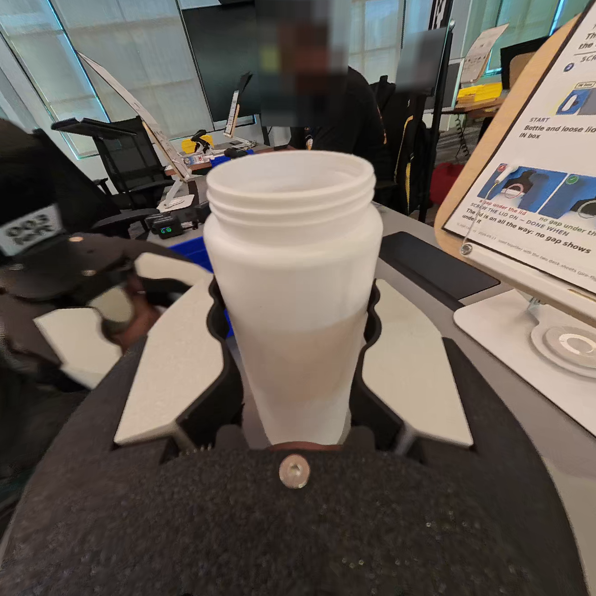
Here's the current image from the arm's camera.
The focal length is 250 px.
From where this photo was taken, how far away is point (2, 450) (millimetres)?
~269 millimetres
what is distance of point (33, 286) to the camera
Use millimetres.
~162 millimetres
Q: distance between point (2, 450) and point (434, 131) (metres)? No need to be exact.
~1.25 metres
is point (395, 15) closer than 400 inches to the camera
yes
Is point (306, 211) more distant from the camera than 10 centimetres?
no
